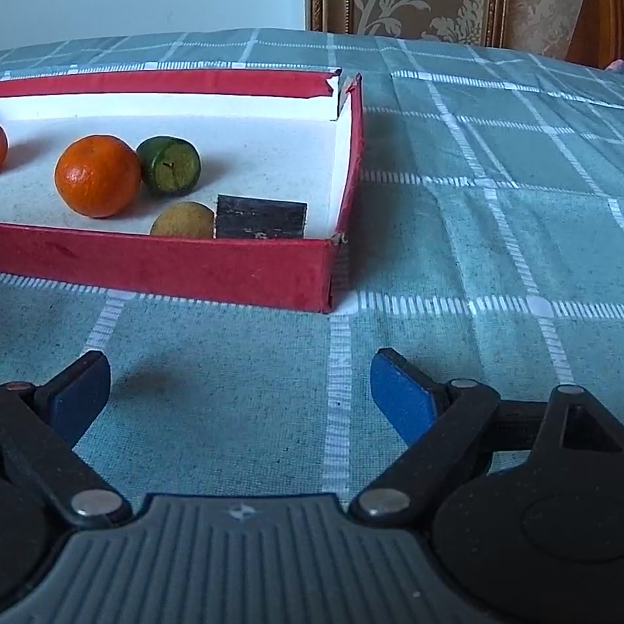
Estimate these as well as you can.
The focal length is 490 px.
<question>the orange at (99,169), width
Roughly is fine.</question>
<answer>4 cm.</answer>
